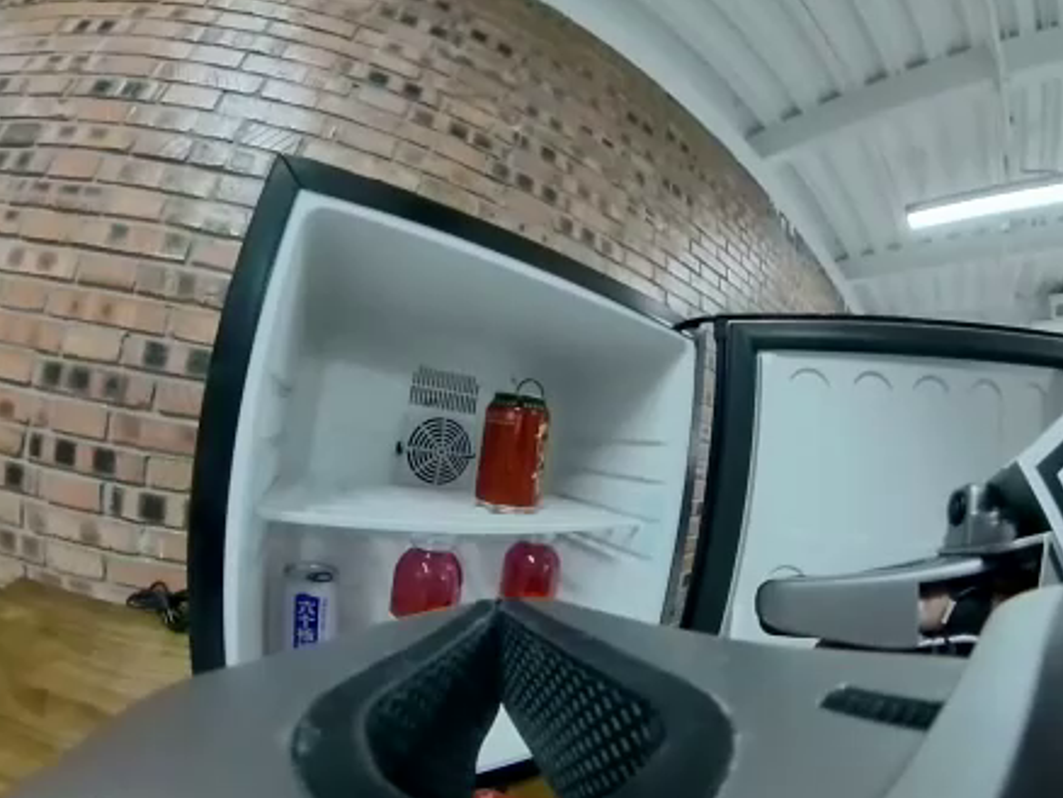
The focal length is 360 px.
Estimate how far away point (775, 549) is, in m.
0.267
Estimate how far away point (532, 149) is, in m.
0.746
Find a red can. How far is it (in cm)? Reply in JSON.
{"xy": [510, 483], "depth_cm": 33.8}
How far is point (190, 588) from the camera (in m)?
0.158
